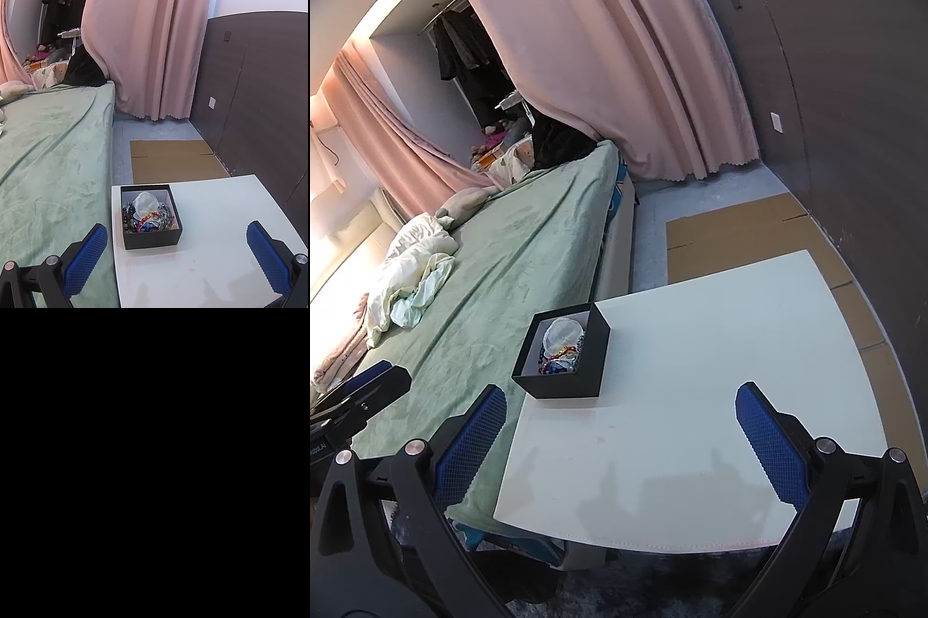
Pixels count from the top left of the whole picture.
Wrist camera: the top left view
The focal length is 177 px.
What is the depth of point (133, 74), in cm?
141.1
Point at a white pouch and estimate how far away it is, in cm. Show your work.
Pixel: (144, 203)
Endpoints: (138, 194), (149, 214)
Span in the image = √((149 − 138)² + (214 − 194)²) = 23 px
Actual span ≈ 4.3 cm
Distance from the camera = focal length × actual span / span in the image = 177 × 4.3 / 23 = 33.1 cm
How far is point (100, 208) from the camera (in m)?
0.378
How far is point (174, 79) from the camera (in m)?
1.531
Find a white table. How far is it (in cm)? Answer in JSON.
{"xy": [220, 263], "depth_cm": 31.1}
